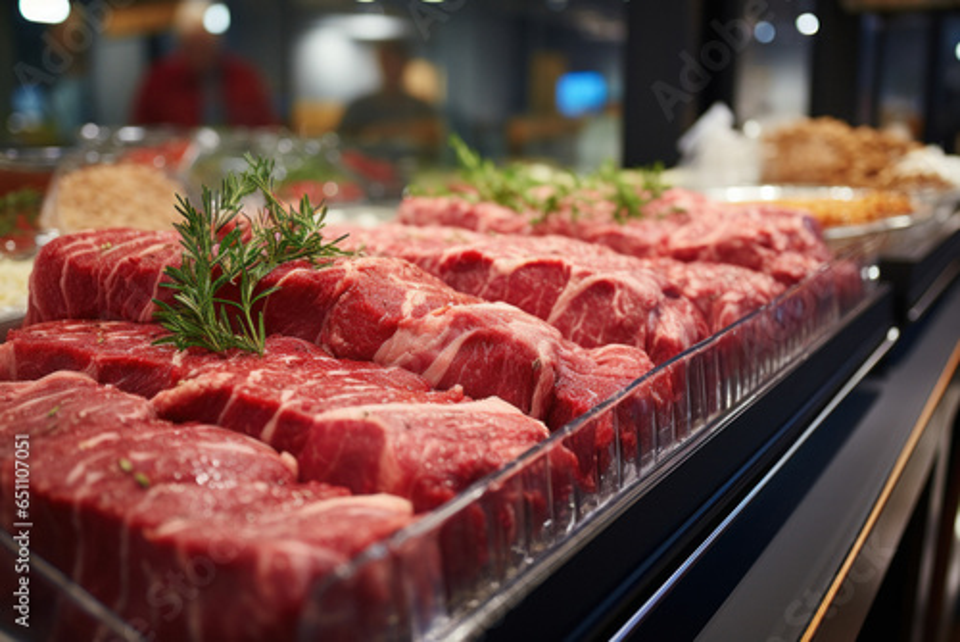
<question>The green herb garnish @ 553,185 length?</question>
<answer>18.2cm</answer>
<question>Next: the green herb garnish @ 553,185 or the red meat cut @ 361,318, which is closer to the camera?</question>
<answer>the red meat cut</answer>
